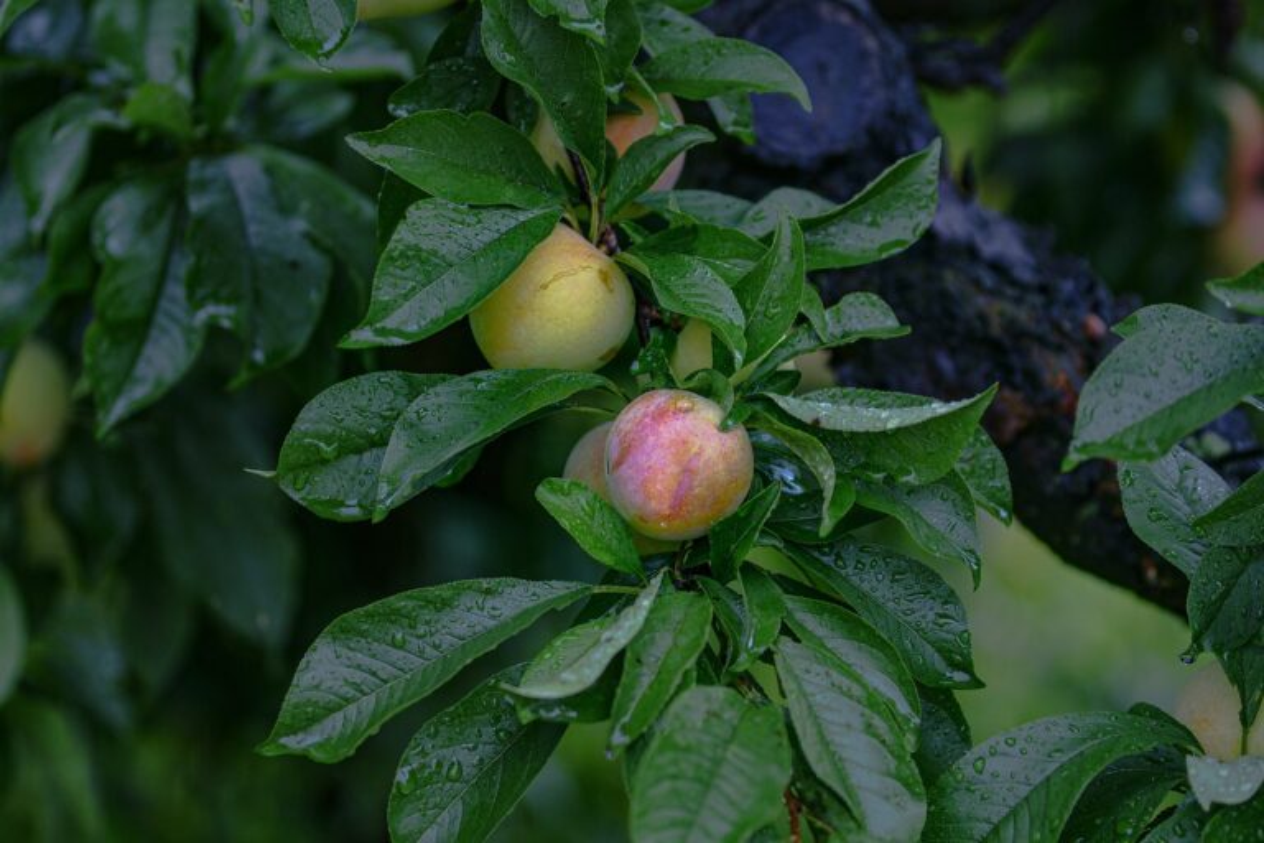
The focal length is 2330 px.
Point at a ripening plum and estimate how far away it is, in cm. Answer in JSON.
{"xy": [557, 308], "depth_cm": 63.5}
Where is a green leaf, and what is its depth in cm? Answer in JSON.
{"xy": [400, 657], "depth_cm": 59.1}
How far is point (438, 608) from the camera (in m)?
0.599
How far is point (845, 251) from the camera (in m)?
0.660
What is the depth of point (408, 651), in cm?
59.2
